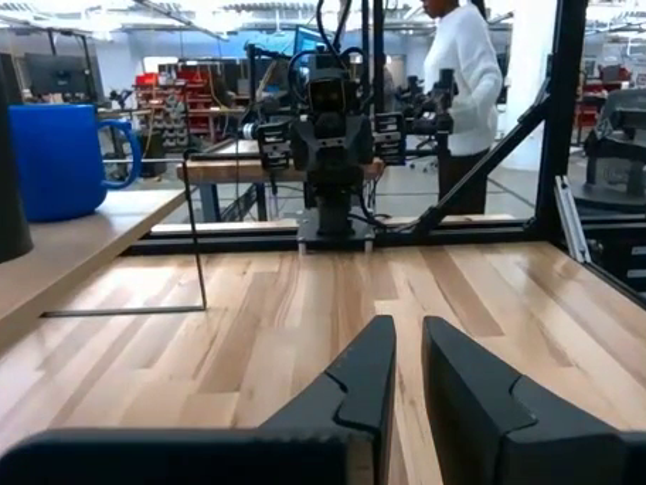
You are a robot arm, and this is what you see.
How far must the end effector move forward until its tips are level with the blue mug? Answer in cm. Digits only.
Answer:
28.4
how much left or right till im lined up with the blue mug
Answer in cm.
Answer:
left by 27.0
